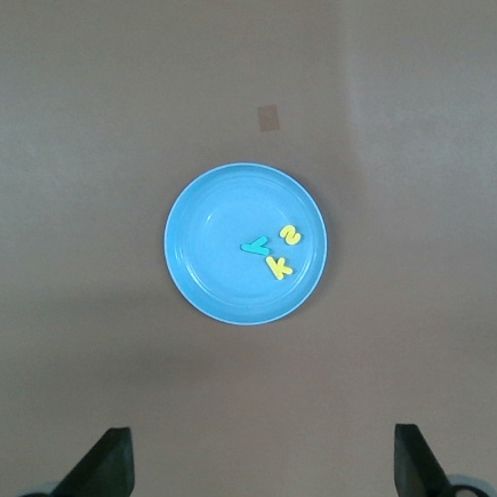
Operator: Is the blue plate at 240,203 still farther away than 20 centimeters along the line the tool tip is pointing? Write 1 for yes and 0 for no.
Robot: 1
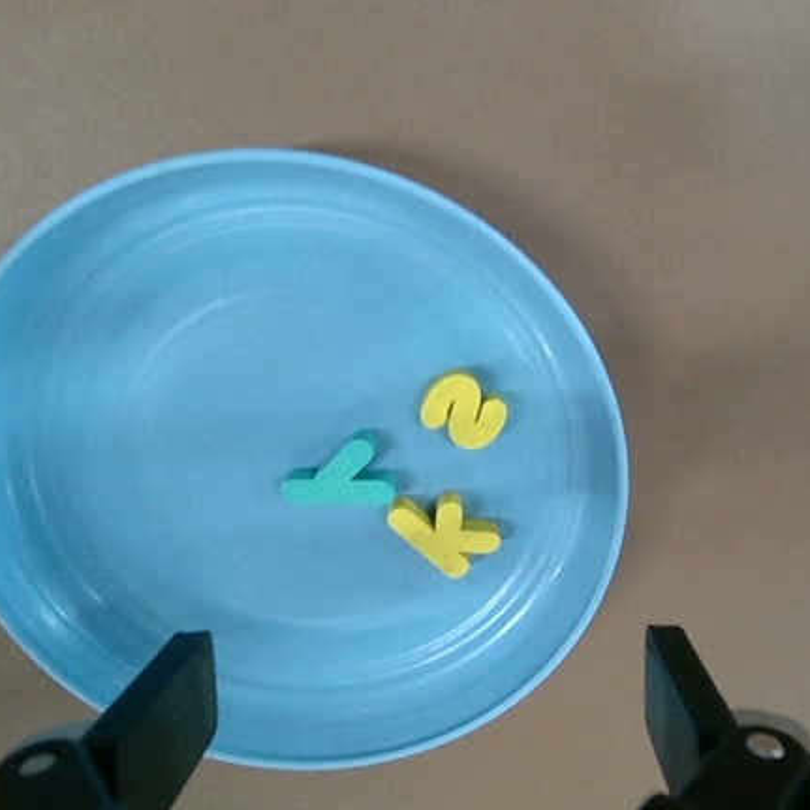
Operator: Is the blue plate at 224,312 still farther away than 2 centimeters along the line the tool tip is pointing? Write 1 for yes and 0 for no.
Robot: 1
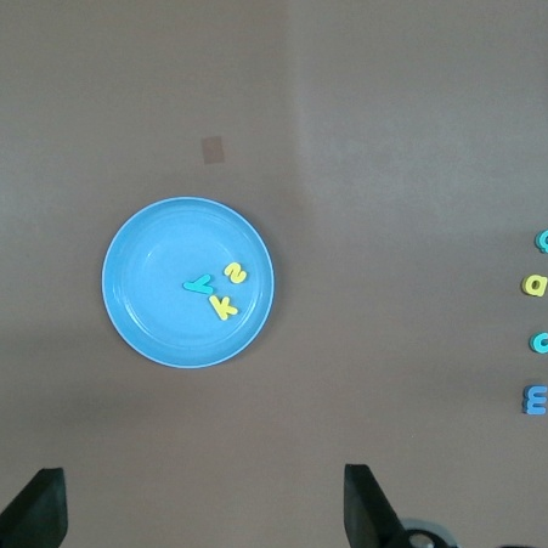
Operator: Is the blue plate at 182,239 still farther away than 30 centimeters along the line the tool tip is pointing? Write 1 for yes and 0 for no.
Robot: 1
